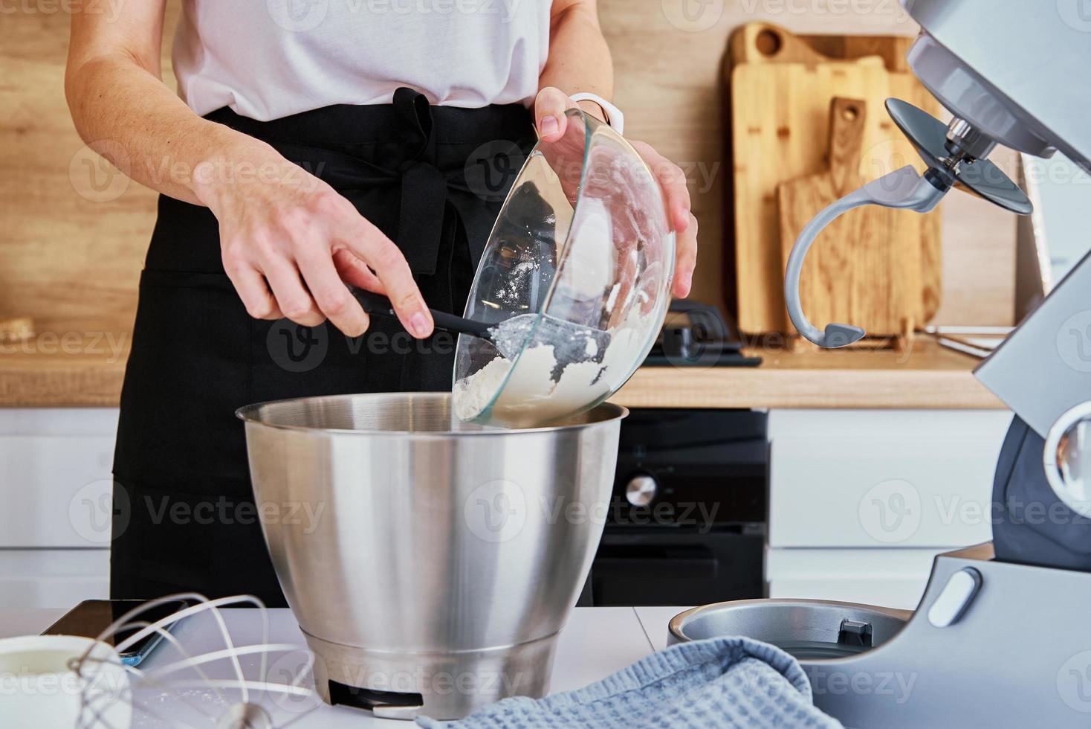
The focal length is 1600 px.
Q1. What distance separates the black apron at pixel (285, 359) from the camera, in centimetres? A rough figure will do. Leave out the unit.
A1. 136

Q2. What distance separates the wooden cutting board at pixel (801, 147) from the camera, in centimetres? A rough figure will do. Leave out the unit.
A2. 223

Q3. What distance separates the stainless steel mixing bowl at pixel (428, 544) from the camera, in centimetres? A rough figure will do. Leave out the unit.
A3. 94

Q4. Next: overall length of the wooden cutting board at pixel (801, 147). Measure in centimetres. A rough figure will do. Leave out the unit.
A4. 41

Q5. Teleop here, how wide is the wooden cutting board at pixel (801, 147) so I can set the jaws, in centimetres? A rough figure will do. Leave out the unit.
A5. 27

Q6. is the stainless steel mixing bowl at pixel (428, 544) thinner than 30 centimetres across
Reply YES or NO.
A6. YES

